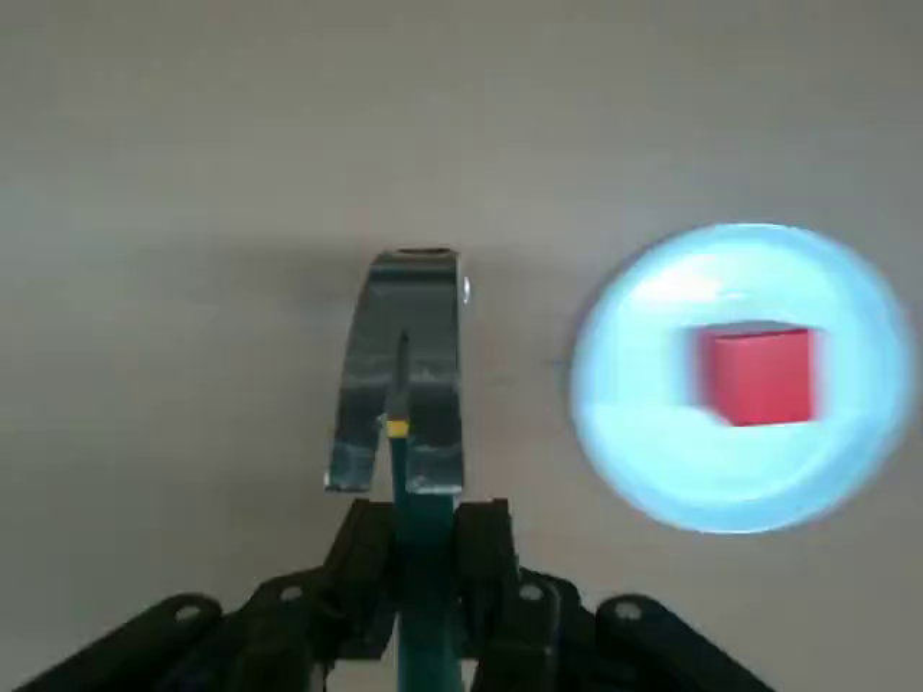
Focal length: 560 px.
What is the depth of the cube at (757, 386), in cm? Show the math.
True size ≈ 5.0 cm
Edge pixels: (755, 329), (759, 425)
Apparent size = √((759 − 755)² + (425 − 329)²) = 96 px
Distance from the camera = focal length × true size ÷ apparent size = 560 × 5.0 ÷ 96 = 29.2 cm
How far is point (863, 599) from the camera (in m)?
0.353
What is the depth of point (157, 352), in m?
0.355
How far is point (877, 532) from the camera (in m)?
0.347
